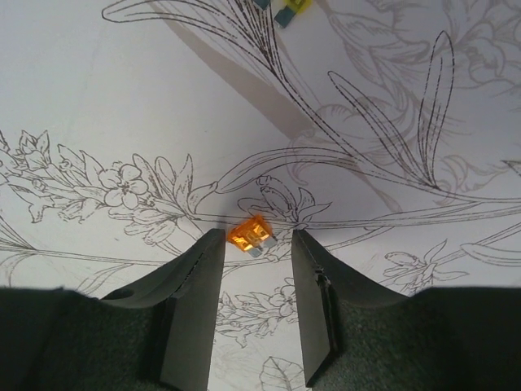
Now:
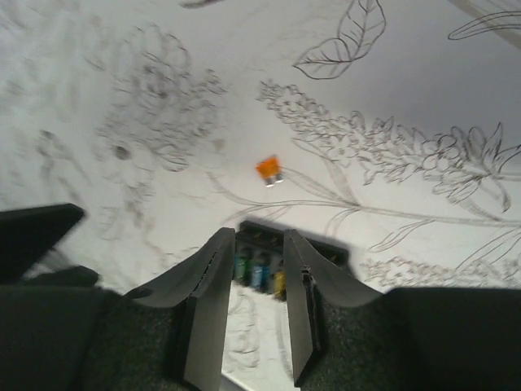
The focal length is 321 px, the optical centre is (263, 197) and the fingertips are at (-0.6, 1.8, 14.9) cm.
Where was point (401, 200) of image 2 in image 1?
[89, 242]
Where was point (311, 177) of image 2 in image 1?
out of view
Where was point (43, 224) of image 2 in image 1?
out of view
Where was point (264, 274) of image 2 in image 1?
out of view
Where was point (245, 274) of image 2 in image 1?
out of view
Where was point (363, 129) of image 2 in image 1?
[5, 144]
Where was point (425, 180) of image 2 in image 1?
[113, 219]
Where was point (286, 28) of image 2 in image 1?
out of view
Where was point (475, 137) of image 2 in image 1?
[162, 169]
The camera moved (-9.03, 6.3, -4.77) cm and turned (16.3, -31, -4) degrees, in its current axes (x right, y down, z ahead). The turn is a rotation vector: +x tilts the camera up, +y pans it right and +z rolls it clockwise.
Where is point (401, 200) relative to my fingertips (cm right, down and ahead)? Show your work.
In image 1: (89, 242)
Lens distortion: small
Without the rotation = (89, 242) rotated by (-16.3, 31, 4) degrees = (267, 325)
Shift in x = 267 - 401 = -134 px
Pixels from centre = 267 - 263 = 4 px
Depth = (focal length · move right - pixels from centre · move ahead) / shift = (321 · (-9.03) - 4 · (-4.77)) / (-134) = (-2898.63 - (-19.08)) / (-134) = -2879.55 / (-134) = 21.5 cm
Right of the camera = (x - centre x) · depth / focal length = (401 - 263) · 21.5 / 321 = 9.2 cm
Down from the camera = (y - centre y) · depth / focal length = (200 - 197) · 21.5 / 321 = 0.2 cm
Offset = (right, down, depth) - fingertips = (9.2, 0.2, 21.5) - (-0.6, 1.8, 14.9) = (9.8, -1.6, 6.6) cm
Between the fingers? no
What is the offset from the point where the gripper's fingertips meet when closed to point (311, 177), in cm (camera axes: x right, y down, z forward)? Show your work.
In image 1: out of view, so can't triangulate
Depth ≈ 23.9 cm
Right of the camera = (x - centre x) · depth / focal length = (311 - 263) · 23.9 / 321 = 3.6 cm
Down from the camera = (y - centre y) · depth / focal length = (177 - 197) · 23.9 / 321 = -1.5 cm
Offset = (right, down, depth) - fingertips = (3.6, -1.5, 23.9) - (-0.6, 1.8, 14.9) = (4.2, -3.3, 9.0) cm
Between the fingers? no
